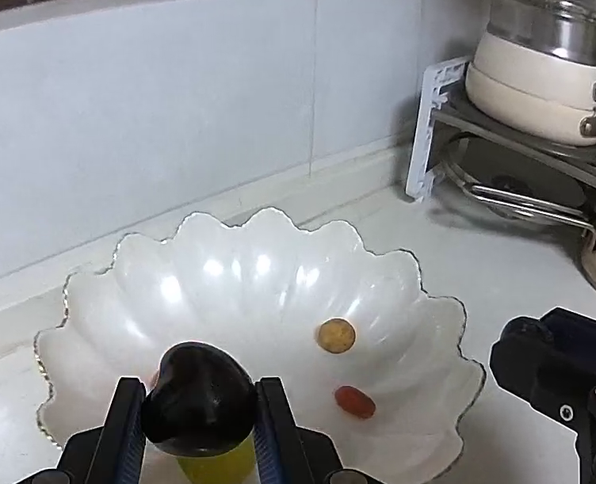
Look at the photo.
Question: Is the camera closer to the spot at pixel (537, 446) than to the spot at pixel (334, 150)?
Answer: Yes.

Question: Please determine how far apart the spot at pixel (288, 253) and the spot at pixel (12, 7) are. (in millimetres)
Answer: 302 millimeters.

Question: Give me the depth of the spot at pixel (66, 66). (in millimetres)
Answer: 296 millimeters.

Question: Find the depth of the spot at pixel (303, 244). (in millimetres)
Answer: 409 millimeters.

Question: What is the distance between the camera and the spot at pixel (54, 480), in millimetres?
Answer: 66 millimeters.

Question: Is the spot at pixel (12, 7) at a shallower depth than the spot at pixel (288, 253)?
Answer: Yes.

